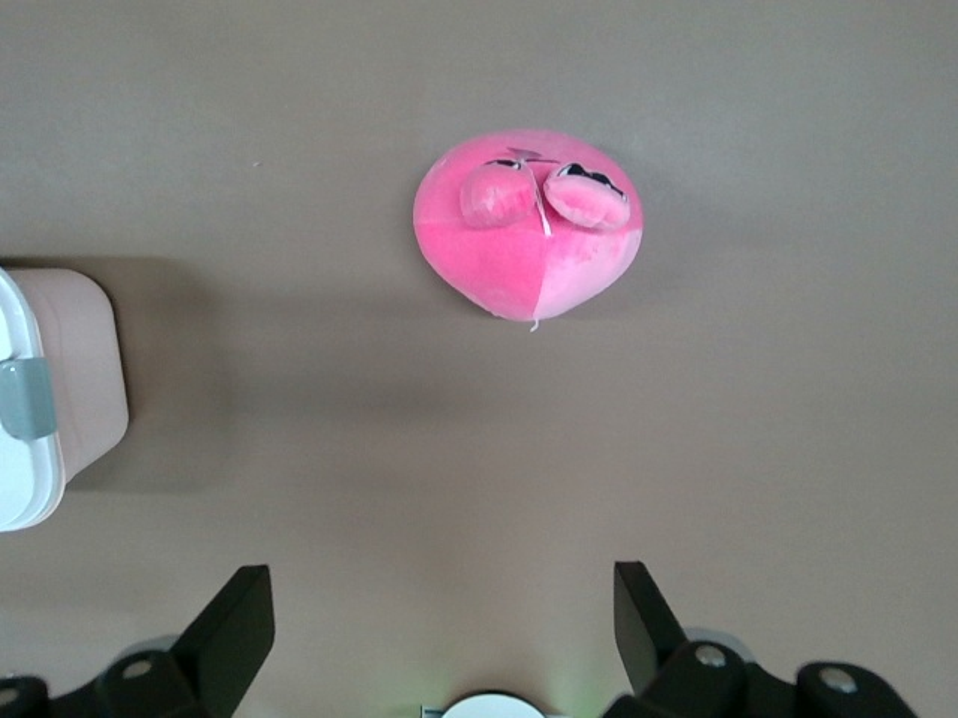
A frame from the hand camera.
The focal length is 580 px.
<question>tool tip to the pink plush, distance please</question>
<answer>approx. 27.7 centimeters</answer>
